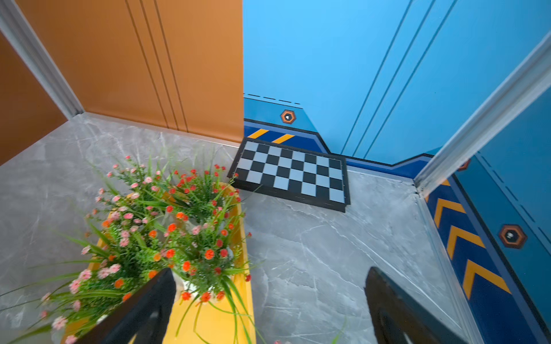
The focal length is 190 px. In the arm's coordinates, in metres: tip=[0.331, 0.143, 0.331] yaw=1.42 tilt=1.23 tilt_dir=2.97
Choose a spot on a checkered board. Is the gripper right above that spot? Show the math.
Checkered board: at (285, 172)
Going straight down, the gripper lands at: (255, 341)
Error right in the picture: about 0.060 m
Error up in the picture: about 0.326 m
Picture right, in the arm's axes = (cos(yaw), sin(yaw)) = (cos(1.42), sin(1.42)) = (0.150, 0.989)
Picture up, in the arm's axes = (-sin(yaw), cos(yaw)) = (-0.989, 0.150)
Move = error right * picture right + error up * picture up = 0.060 * (0.150, 0.989) + 0.326 * (-0.989, 0.150) = (-0.313, 0.108) m
Target = tip + move = (0.331, 0.143) + (-0.313, 0.108) = (0.018, 0.251) m
Distance to move = sqrt((-0.313)^2 + 0.108^2) = 0.331 m
Lined up (within 0.02 m)? 0.331 >= 0.02, so no
